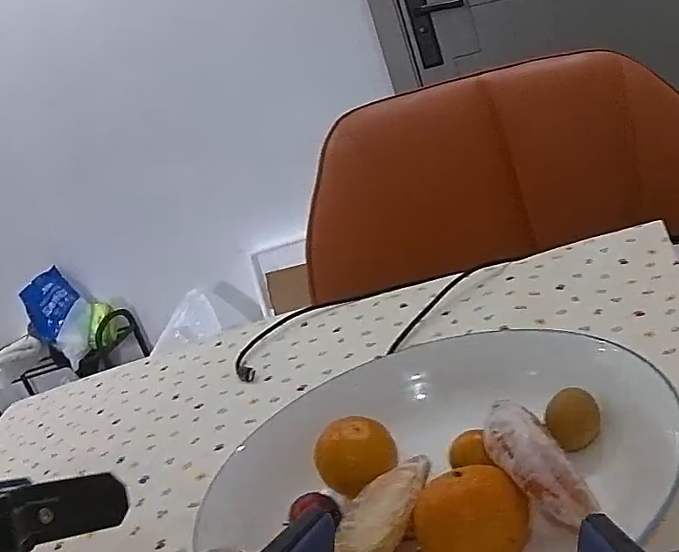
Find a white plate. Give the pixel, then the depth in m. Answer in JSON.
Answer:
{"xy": [610, 349], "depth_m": 0.277}

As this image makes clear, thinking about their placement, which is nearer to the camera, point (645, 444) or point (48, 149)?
point (645, 444)

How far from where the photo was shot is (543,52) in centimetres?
154.1

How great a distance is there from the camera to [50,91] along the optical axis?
1.874 m

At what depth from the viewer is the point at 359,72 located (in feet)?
5.517

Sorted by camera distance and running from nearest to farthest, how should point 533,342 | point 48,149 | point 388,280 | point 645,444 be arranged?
1. point 645,444
2. point 533,342
3. point 388,280
4. point 48,149

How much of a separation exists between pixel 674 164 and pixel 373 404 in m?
0.473

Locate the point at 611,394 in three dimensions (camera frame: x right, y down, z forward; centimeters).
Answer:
(11.8, 5.0, 26.5)

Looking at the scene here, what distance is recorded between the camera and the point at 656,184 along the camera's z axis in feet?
2.084

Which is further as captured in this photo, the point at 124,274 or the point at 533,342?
the point at 124,274

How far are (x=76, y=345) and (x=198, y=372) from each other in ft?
5.054

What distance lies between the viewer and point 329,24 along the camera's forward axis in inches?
65.13

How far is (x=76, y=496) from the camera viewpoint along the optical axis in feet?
0.596

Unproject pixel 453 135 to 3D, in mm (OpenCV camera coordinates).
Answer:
(119, -155, 698)

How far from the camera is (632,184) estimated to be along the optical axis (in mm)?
651

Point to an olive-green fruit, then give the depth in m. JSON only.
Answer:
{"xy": [573, 417], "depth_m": 0.264}

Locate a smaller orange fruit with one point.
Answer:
(471,448)

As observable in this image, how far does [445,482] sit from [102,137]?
1.897 m

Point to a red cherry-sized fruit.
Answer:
(316,503)

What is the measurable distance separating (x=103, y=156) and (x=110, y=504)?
1.890 meters

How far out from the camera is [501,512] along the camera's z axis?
0.706 ft
